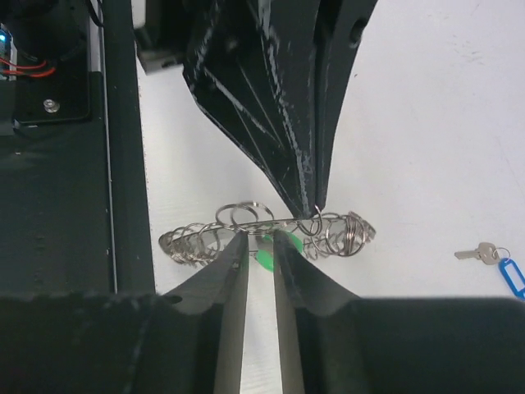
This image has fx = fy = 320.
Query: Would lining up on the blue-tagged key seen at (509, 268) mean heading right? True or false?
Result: True.
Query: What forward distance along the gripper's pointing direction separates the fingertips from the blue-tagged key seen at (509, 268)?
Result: Around 86 millimeters.
